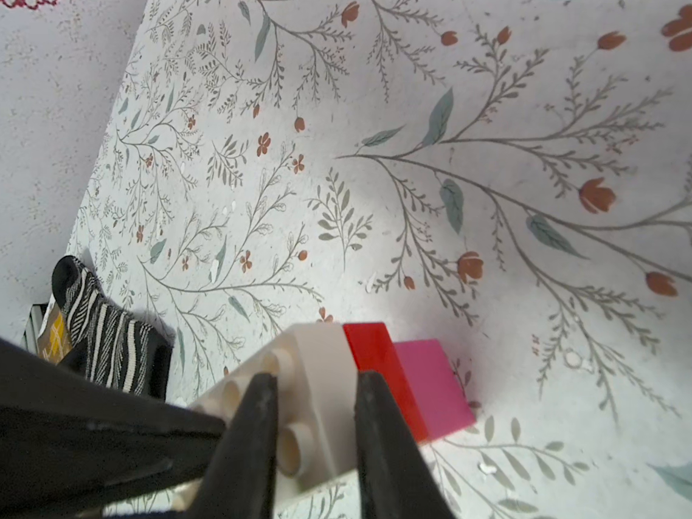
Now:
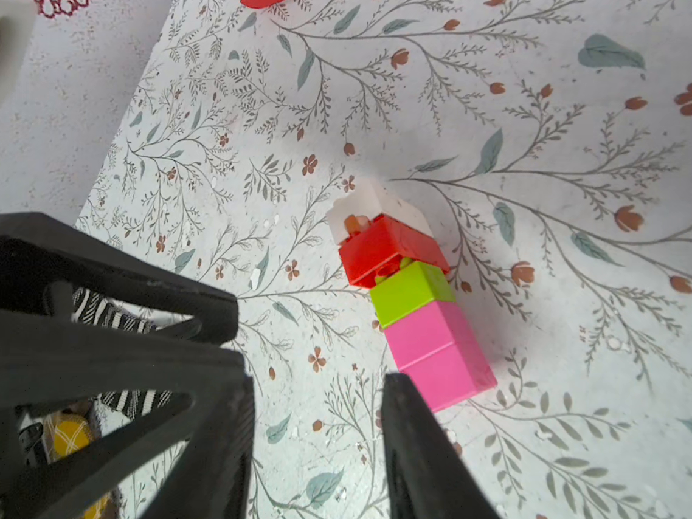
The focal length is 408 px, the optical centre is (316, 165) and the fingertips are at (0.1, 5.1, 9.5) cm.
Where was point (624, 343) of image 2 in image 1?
[586, 360]
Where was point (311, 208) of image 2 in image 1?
[263, 192]
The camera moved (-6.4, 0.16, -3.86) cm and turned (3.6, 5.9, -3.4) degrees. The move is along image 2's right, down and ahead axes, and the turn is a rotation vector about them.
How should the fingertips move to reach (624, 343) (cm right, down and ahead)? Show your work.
In image 1: (586, 360)
Lens distortion: small
Without the rotation = (586, 360) rotated by (-3.6, -5.9, 3.4) degrees = (525, 394)
Shift in x = 525 - 624 = -99 px
Pixels from centre = 525 - 316 = 209 px
Depth = (focal length * move right - pixels from centre * move ahead) / shift = (408 * (-6.4) - 209 * (-3.86)) / (-99) = (-2611.2 - (-806.74)) / (-99) = -1804.46 / (-99) = 18.2 cm
Right of the camera ≈ 13.8 cm
Down from the camera ≈ 7.4 cm
From the fingertips = (right, down, depth) - fingertips = (13.8, 7.4, 18.2) - (0.1, 5.1, 9.5) = (13.7, 2.3, 8.7) cm
Between the fingers? no
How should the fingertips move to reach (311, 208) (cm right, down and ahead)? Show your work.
In image 1: (263, 192)
Lens distortion: small
Without the rotation = (263, 192) rotated by (-3.6, -5.9, 3.4) degrees = (217, 214)
Shift in x = 217 - 311 = -94 px
Pixels from centre = 217 - 316 = -99 px
Depth = (focal length * move right - pixels from centre * move ahead) / shift = (408 * (-6.4) - (-99) * (-3.86)) / (-94) = (-2611.2 - 382.14) / (-94) = -2993.34 / (-94) = 31.8 cm
Right of the camera ≈ -0.4 cm
Down from the camera ≈ 3.1 cm
From the fingertips = (right, down, depth) - fingertips = (-0.4, 3.1, 31.8) - (0.1, 5.1, 9.5) = (-0.5, -2.0, 22.3) cm
Between the fingers? no
